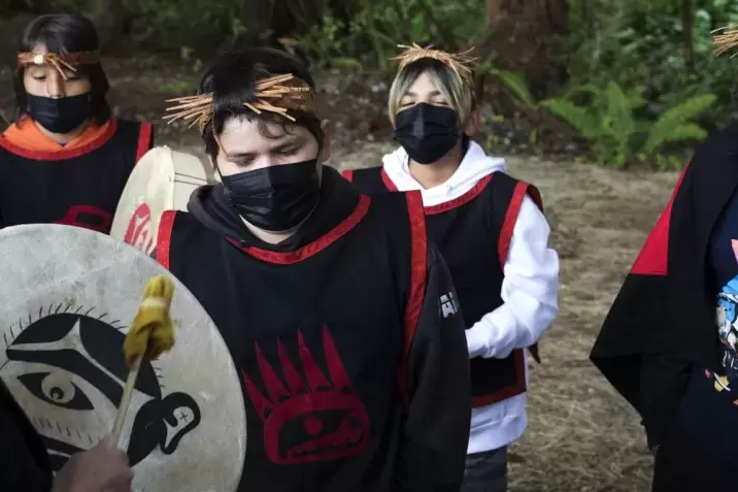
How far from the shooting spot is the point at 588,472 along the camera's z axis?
14.6ft

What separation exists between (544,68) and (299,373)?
9.08 m

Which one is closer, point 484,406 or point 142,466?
point 142,466

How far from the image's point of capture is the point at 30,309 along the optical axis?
1.90m

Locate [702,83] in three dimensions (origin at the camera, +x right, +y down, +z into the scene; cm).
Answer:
(378, -185, 1125)

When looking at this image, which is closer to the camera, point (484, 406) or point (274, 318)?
point (274, 318)

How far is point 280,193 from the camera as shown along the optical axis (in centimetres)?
211

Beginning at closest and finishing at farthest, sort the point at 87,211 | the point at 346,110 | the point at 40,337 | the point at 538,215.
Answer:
the point at 40,337 < the point at 538,215 < the point at 87,211 < the point at 346,110

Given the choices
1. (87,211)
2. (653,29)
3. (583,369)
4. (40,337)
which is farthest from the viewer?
(653,29)

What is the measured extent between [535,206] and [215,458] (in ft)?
4.49

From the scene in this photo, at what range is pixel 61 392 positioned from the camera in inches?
75.2

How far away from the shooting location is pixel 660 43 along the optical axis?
518 inches

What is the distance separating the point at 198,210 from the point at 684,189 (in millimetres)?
1256

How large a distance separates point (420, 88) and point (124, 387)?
1.52m

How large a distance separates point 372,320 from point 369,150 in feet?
25.0

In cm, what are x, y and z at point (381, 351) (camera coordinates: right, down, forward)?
(3, 23, 216)

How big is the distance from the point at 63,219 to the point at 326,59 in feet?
26.7

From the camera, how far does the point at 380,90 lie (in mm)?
10911

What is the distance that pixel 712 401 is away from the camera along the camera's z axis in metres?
2.48

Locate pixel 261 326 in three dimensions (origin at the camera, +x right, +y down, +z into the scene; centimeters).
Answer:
(-24, 18, 214)

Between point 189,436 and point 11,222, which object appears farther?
point 11,222

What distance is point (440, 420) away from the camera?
2143 millimetres

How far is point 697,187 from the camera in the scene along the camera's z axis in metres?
2.53
